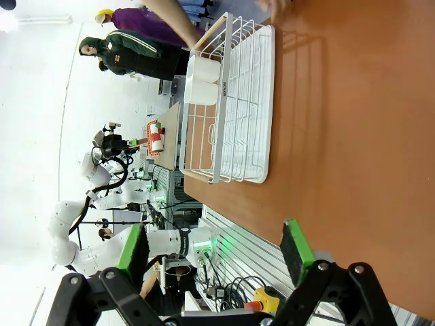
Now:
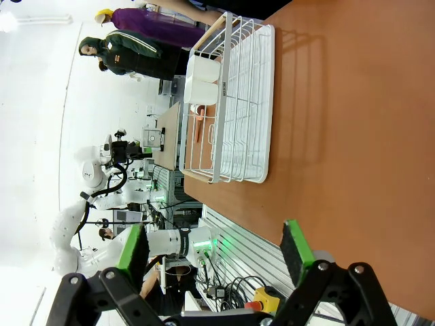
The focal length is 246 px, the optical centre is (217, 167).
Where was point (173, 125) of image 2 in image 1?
[173, 125]
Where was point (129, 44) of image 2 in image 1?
[129, 44]
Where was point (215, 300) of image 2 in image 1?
[215, 300]
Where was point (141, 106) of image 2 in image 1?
[141, 107]
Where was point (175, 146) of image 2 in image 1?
[174, 146]
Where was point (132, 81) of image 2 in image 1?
[132, 81]
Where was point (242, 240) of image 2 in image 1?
[242, 240]
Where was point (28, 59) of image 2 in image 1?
[28, 59]
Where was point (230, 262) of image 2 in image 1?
[229, 262]
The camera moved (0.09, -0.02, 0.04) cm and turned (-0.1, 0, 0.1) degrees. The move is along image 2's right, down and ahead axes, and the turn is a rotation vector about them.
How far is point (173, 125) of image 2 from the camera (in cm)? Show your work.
In image 1: (173, 125)
Lens distortion: small
Corrected for the turn = (173, 125) rotated by (0.1, 0, -0.1) degrees = (173, 125)
Shift in x = 173 - 173 = 0 px, too small to triangulate
Depth: about 225.6 cm
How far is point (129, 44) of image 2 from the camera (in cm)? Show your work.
In image 1: (129, 44)
Lens distortion: too large to triangulate
Depth: about 208.1 cm
